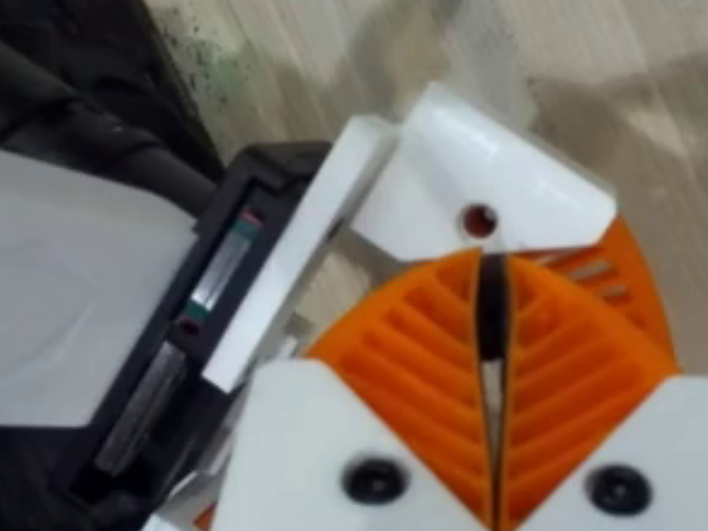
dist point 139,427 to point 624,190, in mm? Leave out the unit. 223
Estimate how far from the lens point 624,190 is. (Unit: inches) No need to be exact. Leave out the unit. 14
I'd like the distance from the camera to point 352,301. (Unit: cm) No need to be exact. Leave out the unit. 41
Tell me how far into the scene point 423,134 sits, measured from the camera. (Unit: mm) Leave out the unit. 204
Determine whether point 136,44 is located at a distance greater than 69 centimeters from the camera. Nope
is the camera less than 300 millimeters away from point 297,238 Yep
